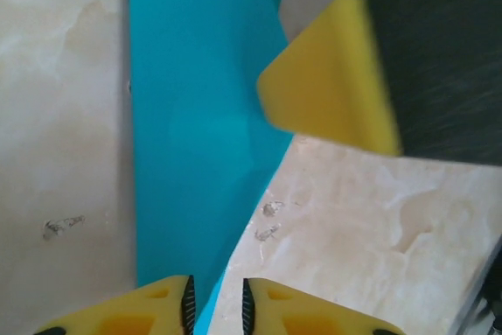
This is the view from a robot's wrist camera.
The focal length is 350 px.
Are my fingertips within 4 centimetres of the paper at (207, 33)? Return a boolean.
False

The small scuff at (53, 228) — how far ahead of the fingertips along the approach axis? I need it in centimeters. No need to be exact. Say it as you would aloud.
Two centimetres

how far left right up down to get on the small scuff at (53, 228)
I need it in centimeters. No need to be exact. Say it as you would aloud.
Five centimetres left / one centimetre up

